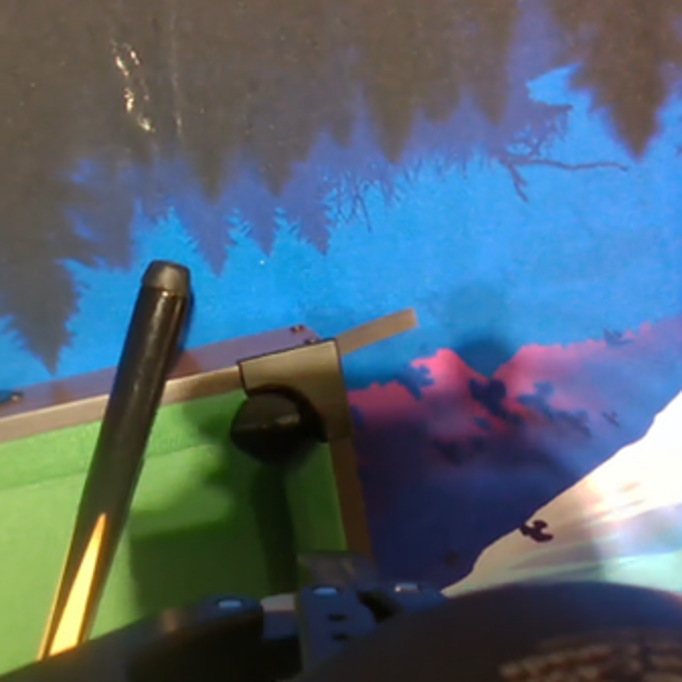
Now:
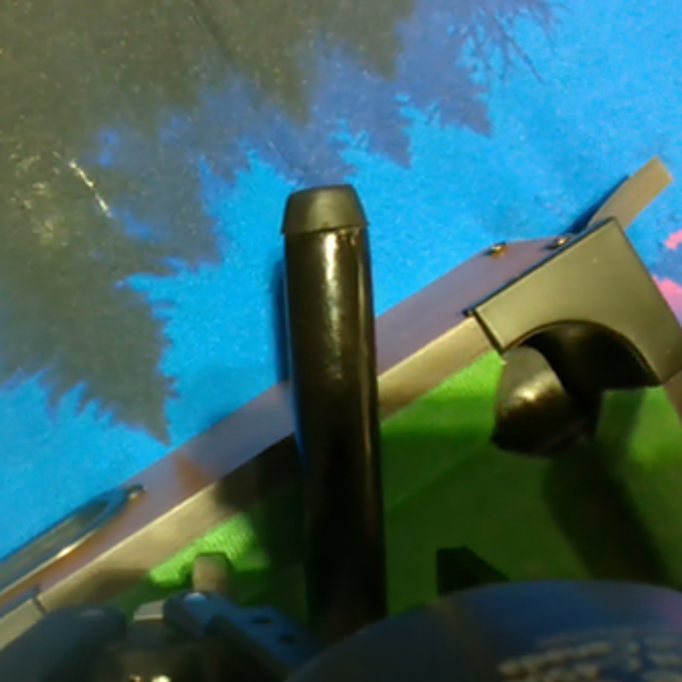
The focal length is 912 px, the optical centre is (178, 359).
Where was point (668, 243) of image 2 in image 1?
[413, 364]
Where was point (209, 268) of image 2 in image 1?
[119, 272]
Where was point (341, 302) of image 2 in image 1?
[157, 332]
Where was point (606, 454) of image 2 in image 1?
[288, 471]
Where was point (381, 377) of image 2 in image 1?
[170, 381]
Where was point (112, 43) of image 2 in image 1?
[107, 106]
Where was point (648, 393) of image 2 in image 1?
[319, 444]
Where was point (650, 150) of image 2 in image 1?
[423, 301]
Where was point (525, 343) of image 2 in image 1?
[267, 390]
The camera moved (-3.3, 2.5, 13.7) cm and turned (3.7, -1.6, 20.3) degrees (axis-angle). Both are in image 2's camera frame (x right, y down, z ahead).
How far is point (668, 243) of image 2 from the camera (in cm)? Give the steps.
Match in image 1: (413, 364)
Lens distortion: small
Without the rotation = (413, 364) rotated by (-3.7, 1.6, -20.3) degrees = (437, 335)
Parallax in x = 437 - 668 = -231 px
Pixels from centre = 437 - 178 = 259 px
Depth = (focal length * move right - pixels from centre * move ahead) / parallax = (912 * (-3.3) - 259 * 13.7) / (-231) = (-3009.6 - 3548.3) / (-231) = -6557.9 / (-231) = 28.4 cm
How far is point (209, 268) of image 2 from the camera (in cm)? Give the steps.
Match in image 1: (119, 272)
Lens distortion: small
Without the rotation = (119, 272) rotated by (-3.7, 1.6, -20.3) degrees = (128, 351)
Parallax in y = 351 - 268 = 83 px
Pixels from centre = 351 - 359 = -8 px
Depth = (focal length * move down - pixels from centre * move ahead) / parallax = (912 * 2.5 - (-8) * 13.7) / 83 = (2280 - (-109.6)) / 83 = 2389.6 / 83 = 28.8 cm
